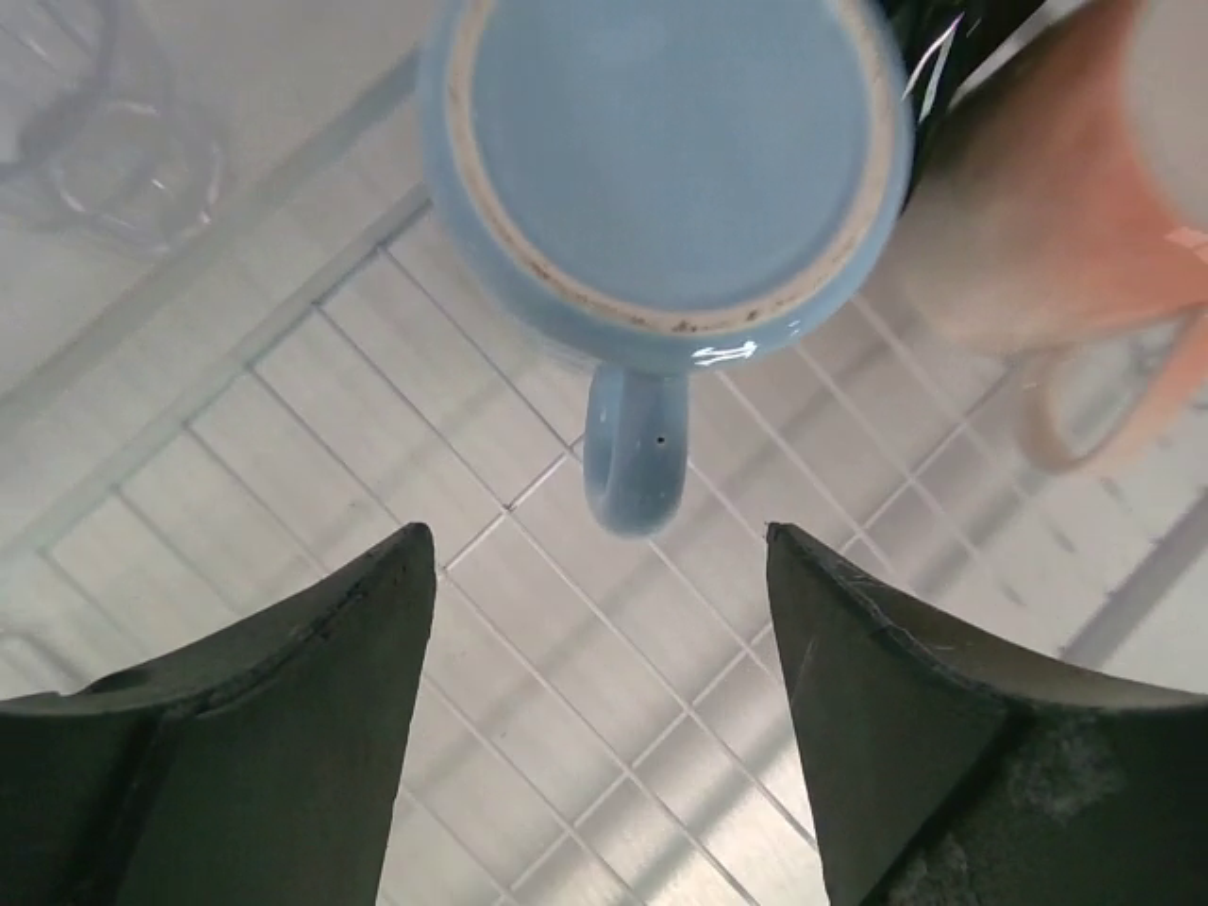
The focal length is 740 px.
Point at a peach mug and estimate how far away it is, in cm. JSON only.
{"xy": [1050, 236], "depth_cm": 17.7}
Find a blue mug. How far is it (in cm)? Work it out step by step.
Location: (669, 178)
Edges: (472, 268), (871, 268)
Apparent span = 871 − 472 = 399 px
Actual span ≈ 8.0 cm
Depth = focal length × actual span ÷ apparent span = 740 × 8.0 ÷ 399 = 14.8 cm
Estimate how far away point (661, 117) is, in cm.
14.3
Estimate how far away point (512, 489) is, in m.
0.27
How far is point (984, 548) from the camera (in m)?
0.29
